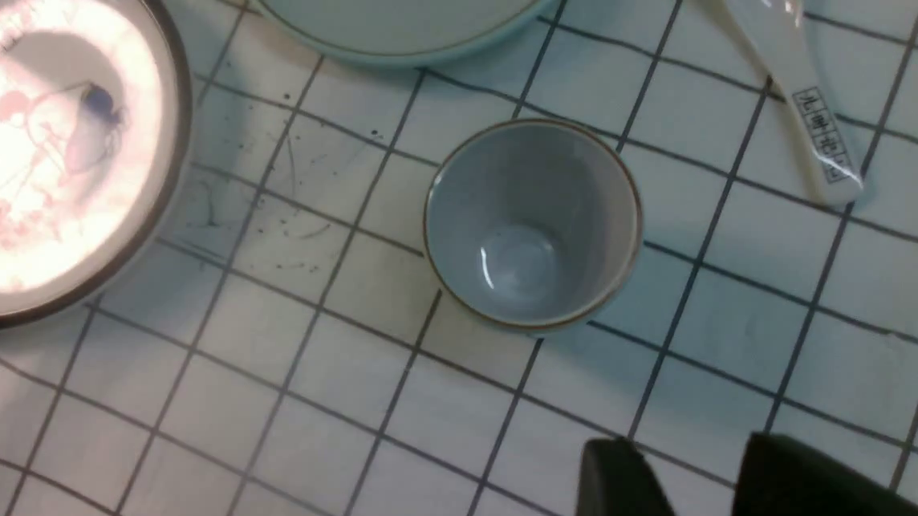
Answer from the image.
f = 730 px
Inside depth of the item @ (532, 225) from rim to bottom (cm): 8 cm
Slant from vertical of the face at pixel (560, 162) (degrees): 13 deg
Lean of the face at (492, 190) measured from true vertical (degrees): 10 deg
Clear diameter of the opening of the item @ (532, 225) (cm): 7 cm
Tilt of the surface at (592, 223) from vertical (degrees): 10 deg
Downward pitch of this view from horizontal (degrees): 77 deg
